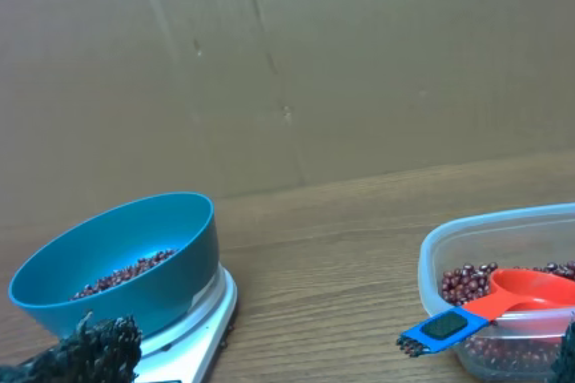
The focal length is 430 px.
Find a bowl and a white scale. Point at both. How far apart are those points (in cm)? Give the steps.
Bowl: pixel (164, 221), depth ≈ 44.8 cm
White scale: pixel (179, 351), depth ≈ 34.8 cm
Gap in the image plane ≈ 11.1 cm
Depth gap = 44.8 − 34.8 = 10.0 cm
Total distance = √(gap in the image plane² + depth gap²) = √(11.1² + 10.0²) = 14.9 cm
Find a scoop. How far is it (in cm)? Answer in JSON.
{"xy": [546, 286], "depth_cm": 30.4}
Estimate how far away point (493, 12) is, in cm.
52.6
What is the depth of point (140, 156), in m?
0.67
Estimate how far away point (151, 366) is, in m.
0.34
